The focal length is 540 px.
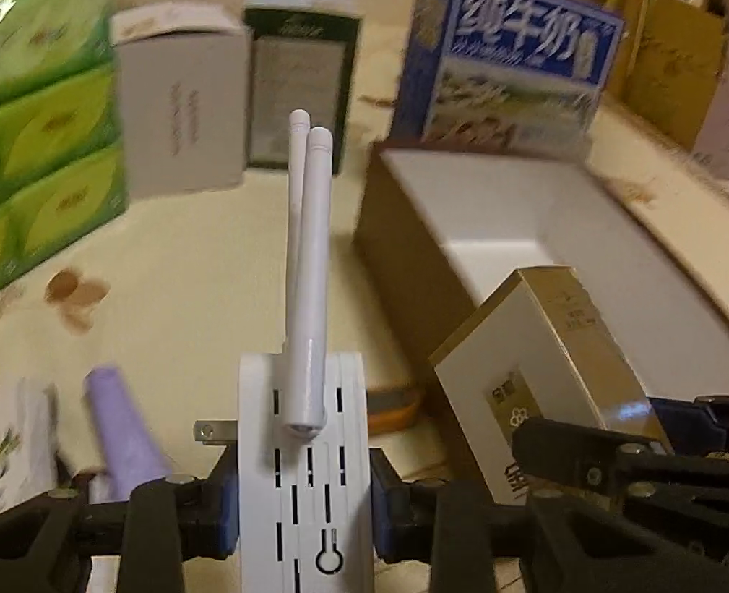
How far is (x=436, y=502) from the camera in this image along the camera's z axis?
102 mm

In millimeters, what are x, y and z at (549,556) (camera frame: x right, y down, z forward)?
(30, 40, 74)

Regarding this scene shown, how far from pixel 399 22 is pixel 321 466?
4.561 feet

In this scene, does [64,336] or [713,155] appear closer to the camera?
[64,336]

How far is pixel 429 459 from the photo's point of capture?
36.7 centimetres

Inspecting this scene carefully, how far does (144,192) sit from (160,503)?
0.51 m

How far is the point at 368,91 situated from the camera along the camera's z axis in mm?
885

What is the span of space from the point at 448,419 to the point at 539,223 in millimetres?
322

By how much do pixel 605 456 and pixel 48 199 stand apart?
18.40 inches

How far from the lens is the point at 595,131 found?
99.8 cm

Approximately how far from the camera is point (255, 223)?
543mm

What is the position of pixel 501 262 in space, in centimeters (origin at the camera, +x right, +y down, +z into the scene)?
(14.7, -3.7, 56.7)

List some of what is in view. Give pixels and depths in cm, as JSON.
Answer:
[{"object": "dark green carton", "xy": [300, 84], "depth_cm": 56.1}, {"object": "white carton", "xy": [186, 105], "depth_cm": 49.7}, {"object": "blue milk carton", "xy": [503, 62], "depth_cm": 52.4}, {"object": "white router", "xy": [300, 446], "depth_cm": 12.7}, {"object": "table", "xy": [178, 272], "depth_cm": 46.6}, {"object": "white medicine box", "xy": [4, 439], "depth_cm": 26.4}]

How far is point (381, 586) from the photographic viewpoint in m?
0.29

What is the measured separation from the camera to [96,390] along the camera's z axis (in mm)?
328

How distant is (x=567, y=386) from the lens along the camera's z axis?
6.22 inches

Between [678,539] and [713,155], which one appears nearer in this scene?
[678,539]

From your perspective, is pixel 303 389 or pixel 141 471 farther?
pixel 141 471
